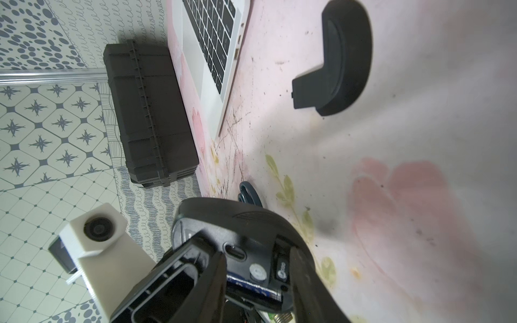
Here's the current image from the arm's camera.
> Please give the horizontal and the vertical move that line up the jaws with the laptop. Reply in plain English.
That's 6.2 cm to the left and 12.8 cm up.
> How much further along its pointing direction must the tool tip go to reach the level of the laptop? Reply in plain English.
21.2 cm more.
